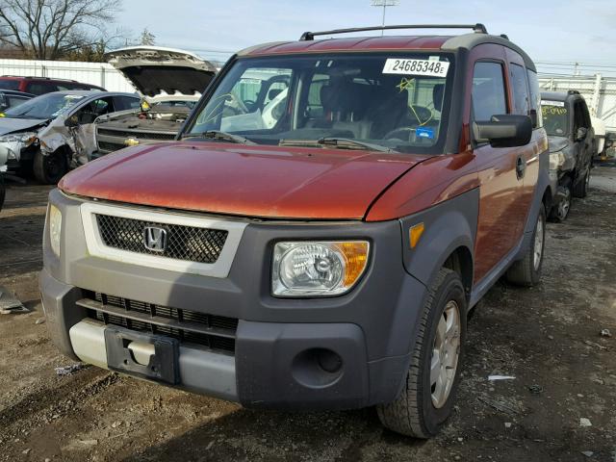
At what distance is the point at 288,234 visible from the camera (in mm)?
2234

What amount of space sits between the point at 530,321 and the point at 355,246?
295 centimetres

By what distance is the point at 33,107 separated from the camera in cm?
1102

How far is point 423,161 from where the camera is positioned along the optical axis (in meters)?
2.80

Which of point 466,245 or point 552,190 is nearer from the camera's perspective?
point 466,245

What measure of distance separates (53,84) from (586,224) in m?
12.3

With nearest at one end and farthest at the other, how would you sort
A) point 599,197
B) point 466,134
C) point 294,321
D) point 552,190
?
point 294,321 < point 466,134 < point 552,190 < point 599,197

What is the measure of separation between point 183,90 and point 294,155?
17.8ft

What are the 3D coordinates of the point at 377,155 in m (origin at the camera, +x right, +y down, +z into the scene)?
(0.35, -0.37, 2.93)

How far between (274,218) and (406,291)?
0.61m

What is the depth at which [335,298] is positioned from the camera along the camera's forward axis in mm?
2266

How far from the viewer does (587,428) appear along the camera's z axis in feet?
10.2

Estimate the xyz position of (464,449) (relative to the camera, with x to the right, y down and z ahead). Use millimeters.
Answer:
(755, 1057, 2850)

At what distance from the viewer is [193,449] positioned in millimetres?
2781

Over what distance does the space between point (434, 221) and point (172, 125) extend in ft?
21.2

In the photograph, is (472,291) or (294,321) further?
(472,291)

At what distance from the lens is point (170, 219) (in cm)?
240

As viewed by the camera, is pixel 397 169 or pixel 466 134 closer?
pixel 397 169

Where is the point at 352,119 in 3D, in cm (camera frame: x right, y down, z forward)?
(26, -63, 337)

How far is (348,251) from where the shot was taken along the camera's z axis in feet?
7.43

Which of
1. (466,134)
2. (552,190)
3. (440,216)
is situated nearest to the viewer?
(440,216)

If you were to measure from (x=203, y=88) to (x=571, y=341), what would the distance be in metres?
5.34

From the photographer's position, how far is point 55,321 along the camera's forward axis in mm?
2680
